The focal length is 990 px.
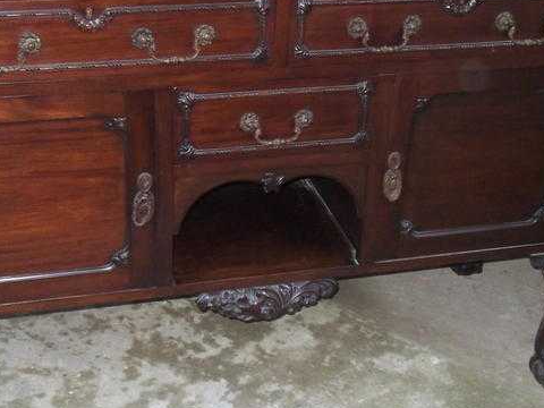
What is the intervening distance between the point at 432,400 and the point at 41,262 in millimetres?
968

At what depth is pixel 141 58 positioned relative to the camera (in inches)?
65.9

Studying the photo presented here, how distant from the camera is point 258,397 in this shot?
2248 mm

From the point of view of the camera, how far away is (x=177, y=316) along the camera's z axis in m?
2.50

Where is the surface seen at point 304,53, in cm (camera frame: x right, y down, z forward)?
(6, -27, 176)

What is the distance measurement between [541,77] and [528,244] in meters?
0.40

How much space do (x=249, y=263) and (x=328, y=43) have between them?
1.73 ft

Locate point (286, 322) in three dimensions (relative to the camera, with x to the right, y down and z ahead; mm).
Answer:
(36, 300, 2500)

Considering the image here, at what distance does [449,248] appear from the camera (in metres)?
2.09

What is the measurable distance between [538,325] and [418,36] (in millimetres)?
1025

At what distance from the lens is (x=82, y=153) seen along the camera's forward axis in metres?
1.75

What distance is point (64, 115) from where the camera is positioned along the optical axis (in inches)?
66.7

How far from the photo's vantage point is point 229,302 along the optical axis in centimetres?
202

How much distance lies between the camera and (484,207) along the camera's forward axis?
207 cm

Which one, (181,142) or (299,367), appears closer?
(181,142)

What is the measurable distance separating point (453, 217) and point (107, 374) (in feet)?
2.88

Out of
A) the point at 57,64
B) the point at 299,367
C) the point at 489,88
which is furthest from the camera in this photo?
the point at 299,367

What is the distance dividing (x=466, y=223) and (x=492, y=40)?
42 centimetres

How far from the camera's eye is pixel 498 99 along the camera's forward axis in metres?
1.95

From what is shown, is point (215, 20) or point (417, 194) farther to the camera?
point (417, 194)

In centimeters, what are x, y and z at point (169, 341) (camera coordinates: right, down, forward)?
(-25, 34, 240)

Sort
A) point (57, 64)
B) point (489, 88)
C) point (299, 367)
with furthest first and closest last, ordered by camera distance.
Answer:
1. point (299, 367)
2. point (489, 88)
3. point (57, 64)

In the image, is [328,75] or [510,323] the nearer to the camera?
[328,75]
